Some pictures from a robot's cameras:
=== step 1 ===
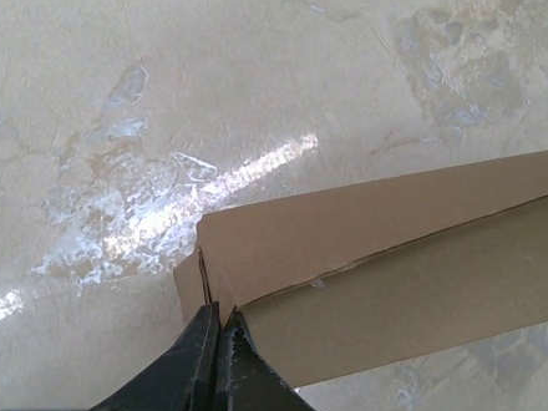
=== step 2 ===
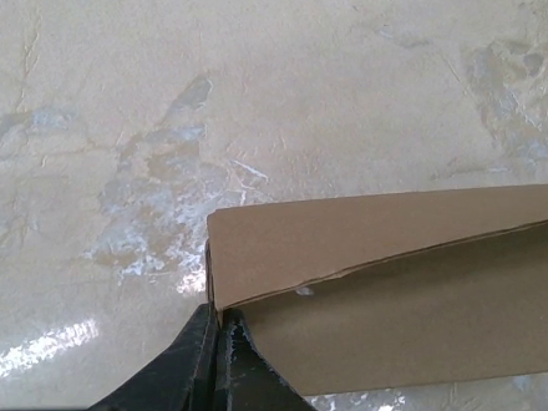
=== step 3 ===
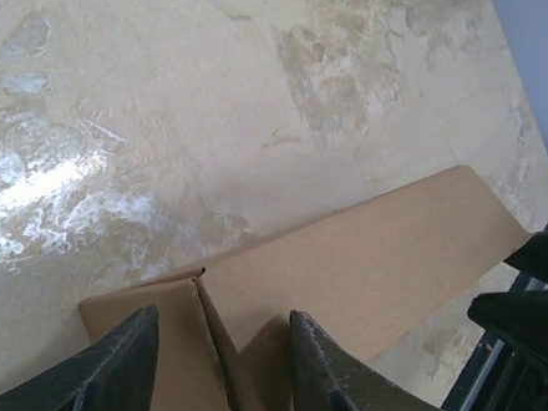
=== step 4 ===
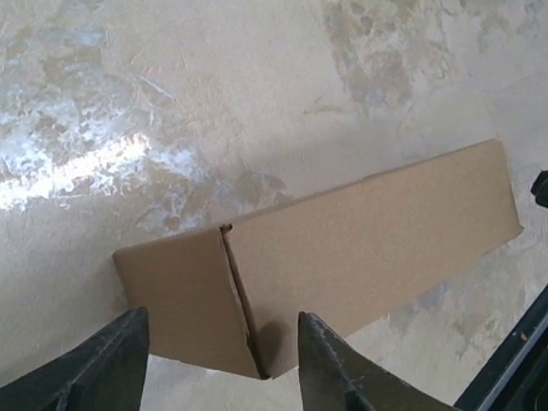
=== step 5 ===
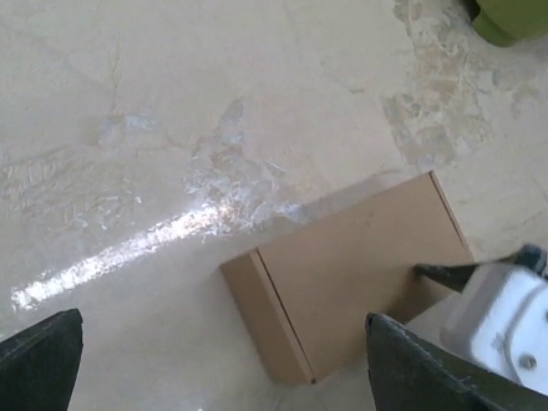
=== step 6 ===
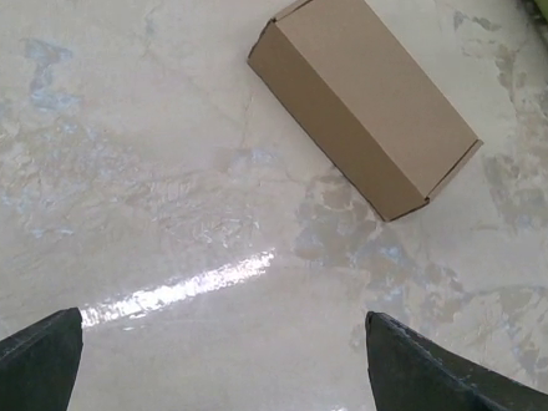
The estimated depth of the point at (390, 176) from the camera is 378 millimeters.
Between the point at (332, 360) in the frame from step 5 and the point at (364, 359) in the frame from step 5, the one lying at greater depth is the point at (364, 359) in the frame from step 5.
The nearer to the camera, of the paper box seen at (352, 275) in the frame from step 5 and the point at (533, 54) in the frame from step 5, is the paper box seen at (352, 275) in the frame from step 5.
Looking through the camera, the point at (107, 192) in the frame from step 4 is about 221 millimeters away.
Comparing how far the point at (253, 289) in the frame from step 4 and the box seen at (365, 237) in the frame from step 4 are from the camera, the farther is the box seen at (365, 237) in the frame from step 4.
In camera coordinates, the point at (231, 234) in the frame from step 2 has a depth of 149 millimeters.
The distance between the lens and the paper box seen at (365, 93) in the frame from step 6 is 378 millimeters.
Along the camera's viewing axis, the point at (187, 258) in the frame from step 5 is 331 millimeters out.
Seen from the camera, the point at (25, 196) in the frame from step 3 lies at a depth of 197 millimeters.
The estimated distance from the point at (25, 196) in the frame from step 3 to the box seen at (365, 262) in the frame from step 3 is 141 millimeters.
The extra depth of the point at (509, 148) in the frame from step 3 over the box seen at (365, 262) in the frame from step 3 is 360 millimeters.
